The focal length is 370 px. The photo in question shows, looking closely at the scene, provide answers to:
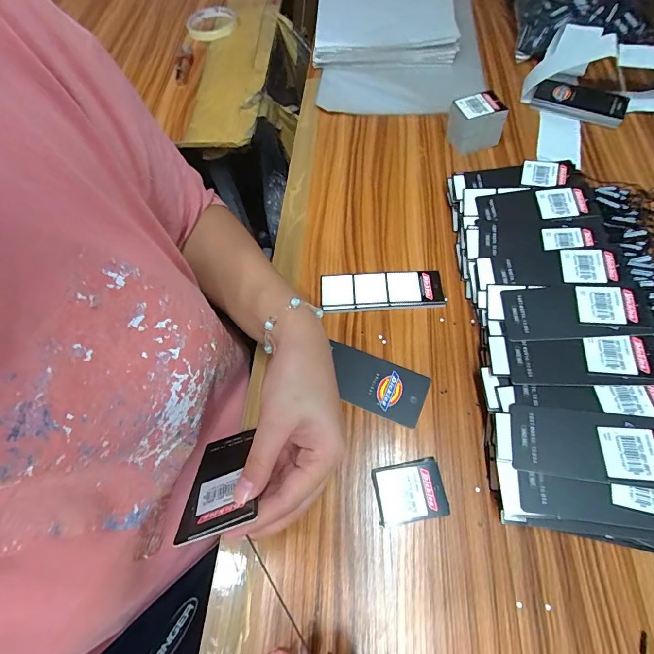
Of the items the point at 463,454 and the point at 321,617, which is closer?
the point at 321,617

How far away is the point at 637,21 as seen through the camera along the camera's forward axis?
0.48m

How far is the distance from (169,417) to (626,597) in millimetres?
327

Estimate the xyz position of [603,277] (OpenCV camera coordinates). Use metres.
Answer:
(0.238, -0.043, 0.317)

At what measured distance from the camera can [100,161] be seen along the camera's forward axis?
0.19 metres

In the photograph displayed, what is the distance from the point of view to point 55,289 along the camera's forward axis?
0.563 feet

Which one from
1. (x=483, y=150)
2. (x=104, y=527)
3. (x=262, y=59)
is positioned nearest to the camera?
(x=104, y=527)

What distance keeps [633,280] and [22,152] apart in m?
0.45

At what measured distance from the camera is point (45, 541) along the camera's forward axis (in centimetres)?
17.7

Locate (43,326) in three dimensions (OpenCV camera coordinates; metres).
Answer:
(-0.131, 0.000, 0.170)

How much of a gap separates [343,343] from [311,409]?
0.431ft

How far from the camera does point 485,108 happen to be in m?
0.41

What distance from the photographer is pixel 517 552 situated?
26.3cm

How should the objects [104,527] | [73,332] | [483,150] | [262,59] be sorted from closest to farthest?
1. [73,332]
2. [104,527]
3. [483,150]
4. [262,59]

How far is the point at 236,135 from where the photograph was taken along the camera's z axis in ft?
1.62

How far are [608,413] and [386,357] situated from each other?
6.70 inches

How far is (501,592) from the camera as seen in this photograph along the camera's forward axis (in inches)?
9.97

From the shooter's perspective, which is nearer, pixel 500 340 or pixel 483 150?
pixel 500 340

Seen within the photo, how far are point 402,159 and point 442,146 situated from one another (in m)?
0.05

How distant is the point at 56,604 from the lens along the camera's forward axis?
0.18 m

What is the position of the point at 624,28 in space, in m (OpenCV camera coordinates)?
(0.401, -0.403, 0.496)

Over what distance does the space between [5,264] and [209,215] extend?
0.21 meters

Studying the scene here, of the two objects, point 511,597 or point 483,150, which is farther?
point 483,150
